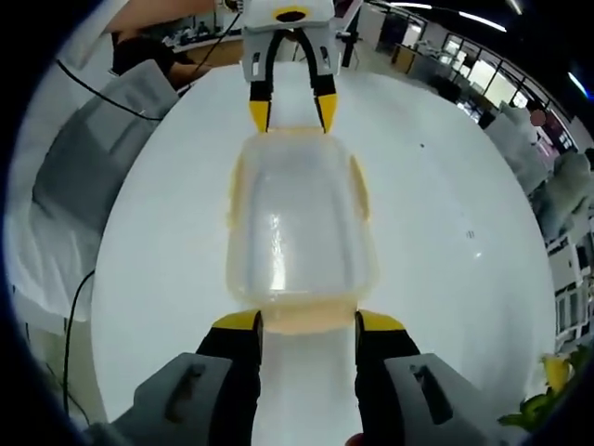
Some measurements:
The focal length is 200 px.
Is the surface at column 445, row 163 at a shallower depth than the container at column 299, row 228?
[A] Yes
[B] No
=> [B] No
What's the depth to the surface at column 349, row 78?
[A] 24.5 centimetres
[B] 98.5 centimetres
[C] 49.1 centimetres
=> [C] 49.1 centimetres
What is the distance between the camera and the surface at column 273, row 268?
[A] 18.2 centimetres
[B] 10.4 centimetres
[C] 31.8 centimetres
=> [A] 18.2 centimetres
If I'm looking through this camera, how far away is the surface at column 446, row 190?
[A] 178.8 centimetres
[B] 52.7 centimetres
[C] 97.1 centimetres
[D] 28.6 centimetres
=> [D] 28.6 centimetres
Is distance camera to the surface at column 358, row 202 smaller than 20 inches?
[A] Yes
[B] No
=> [A] Yes
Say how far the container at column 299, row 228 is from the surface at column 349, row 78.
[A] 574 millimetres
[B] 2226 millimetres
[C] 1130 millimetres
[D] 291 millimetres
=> [A] 574 millimetres
